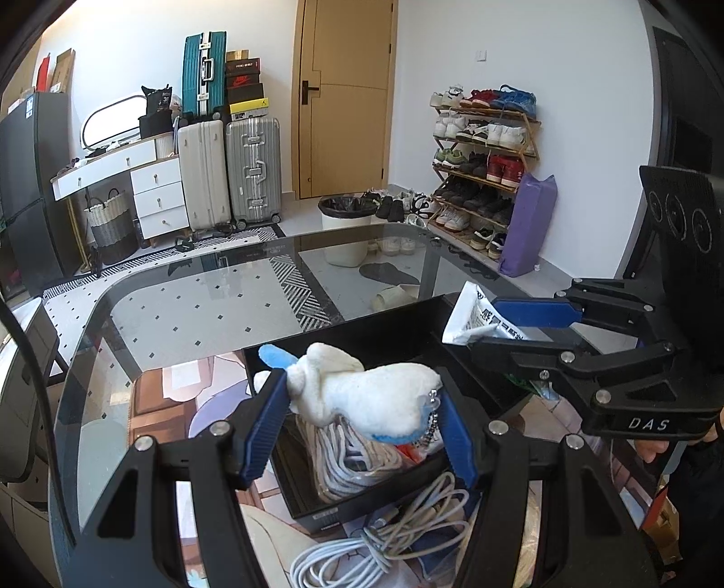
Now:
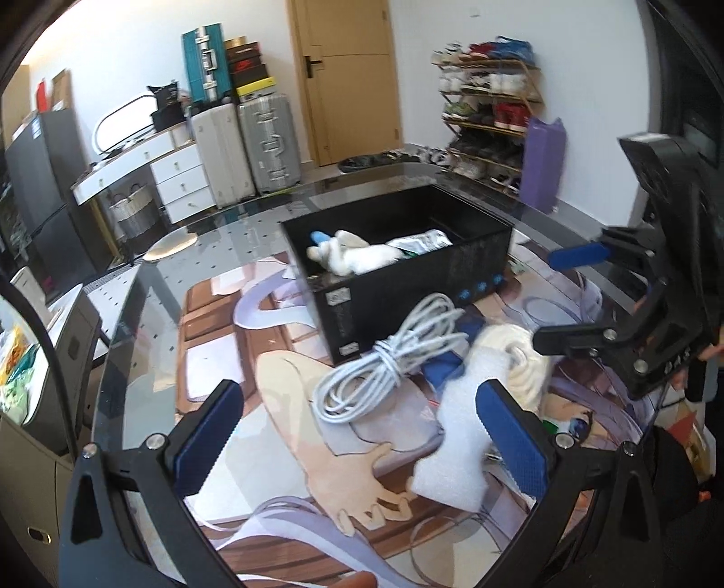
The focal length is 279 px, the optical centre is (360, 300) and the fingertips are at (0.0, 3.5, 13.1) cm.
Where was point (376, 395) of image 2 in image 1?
[362, 583]
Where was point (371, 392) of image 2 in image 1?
[356, 578]
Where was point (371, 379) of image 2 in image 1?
[357, 569]
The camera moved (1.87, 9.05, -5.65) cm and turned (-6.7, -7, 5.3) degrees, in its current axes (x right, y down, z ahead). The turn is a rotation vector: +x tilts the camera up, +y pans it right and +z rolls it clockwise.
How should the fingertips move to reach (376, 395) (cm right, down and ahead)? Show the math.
Same point in image 1: (362, 583)
Lens distortion: too large to triangulate
Depth by eye ≈ 16.9 cm
Right of the camera ≈ 1.0 cm
Down from the camera ≈ 6.0 cm
From the fingertips = (right, down, depth) - fingertips = (1.0, 6.0, 16.9) - (0.0, 3.5, 13.1) = (1.0, 2.5, 3.8) cm
If I closed now, would that point be between the fingertips? no
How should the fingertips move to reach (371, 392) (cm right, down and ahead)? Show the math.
Same point in image 1: (356, 578)
Lens distortion: too large to triangulate
Depth by eye ≈ 17.2 cm
Right of the camera ≈ 0.7 cm
Down from the camera ≈ 5.9 cm
From the fingertips = (right, down, depth) - fingertips = (0.7, 5.9, 17.2) - (0.0, 3.5, 13.1) = (0.7, 2.4, 4.1) cm
If I closed now, would that point be between the fingertips? no
